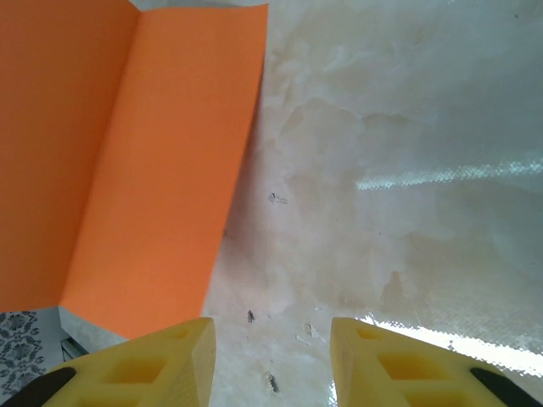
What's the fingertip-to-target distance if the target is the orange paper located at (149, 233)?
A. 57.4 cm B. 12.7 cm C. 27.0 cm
B. 12.7 cm
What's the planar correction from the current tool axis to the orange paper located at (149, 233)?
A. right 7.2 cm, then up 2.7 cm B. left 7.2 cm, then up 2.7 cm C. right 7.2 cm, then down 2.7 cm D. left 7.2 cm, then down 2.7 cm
D. left 7.2 cm, then down 2.7 cm
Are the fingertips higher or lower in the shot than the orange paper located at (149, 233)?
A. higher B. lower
B. lower
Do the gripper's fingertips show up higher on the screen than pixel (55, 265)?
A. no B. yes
A. no
